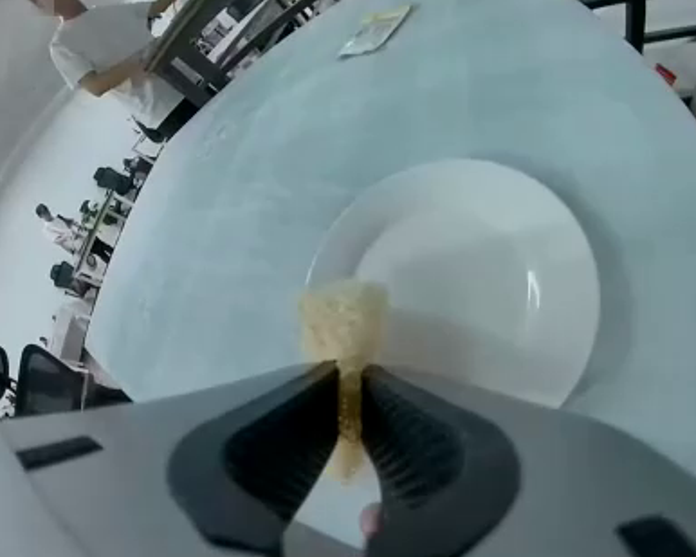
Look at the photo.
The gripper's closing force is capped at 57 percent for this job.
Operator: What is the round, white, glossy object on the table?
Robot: A plate
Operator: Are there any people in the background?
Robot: Yes, there are people in the background on the left side.
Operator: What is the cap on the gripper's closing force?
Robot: 57 percent
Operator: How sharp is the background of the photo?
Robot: Somewhat blurry
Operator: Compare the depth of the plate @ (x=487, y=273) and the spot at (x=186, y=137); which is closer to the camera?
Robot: plate @ (x=487, y=273)
